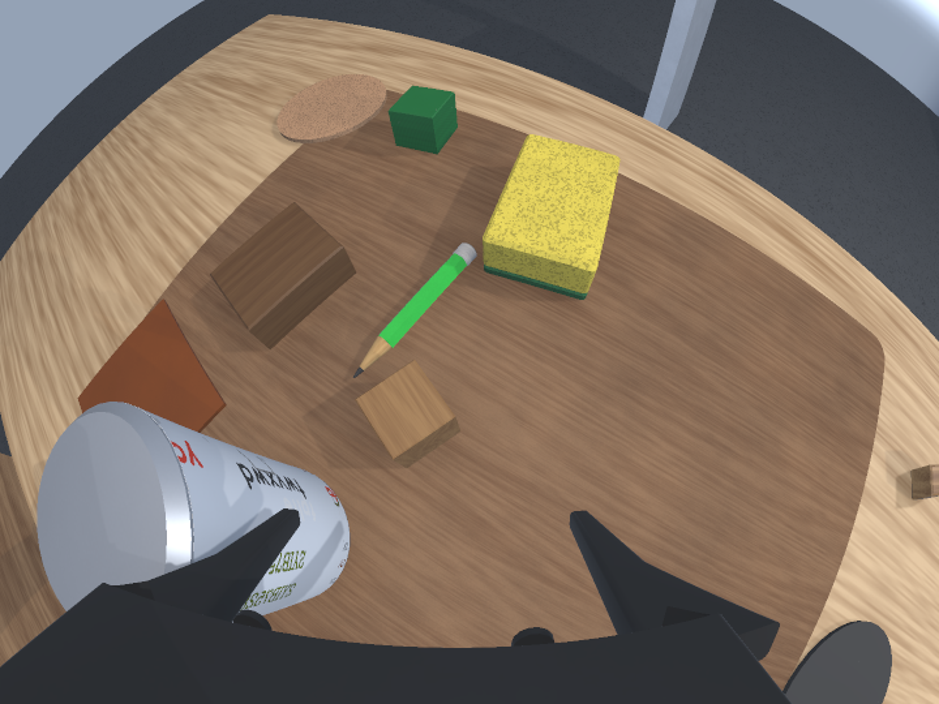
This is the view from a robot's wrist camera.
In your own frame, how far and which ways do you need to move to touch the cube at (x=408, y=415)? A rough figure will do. Left 14 millimetres / up 12 millimetres / forward 69 millimetres.
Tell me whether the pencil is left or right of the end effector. Left.
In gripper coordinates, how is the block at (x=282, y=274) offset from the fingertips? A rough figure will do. Left 87 millimetres / up 75 millimetres / forward 110 millimetres.
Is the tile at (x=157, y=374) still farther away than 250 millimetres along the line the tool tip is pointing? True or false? False.
